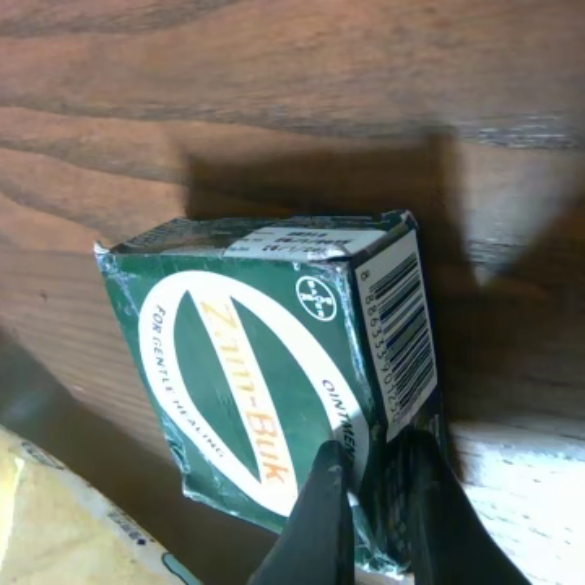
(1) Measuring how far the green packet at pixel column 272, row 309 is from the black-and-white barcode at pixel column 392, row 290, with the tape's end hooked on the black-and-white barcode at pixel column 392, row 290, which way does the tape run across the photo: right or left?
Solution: left
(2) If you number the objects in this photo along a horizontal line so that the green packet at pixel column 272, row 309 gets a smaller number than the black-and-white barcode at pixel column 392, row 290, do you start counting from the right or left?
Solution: left
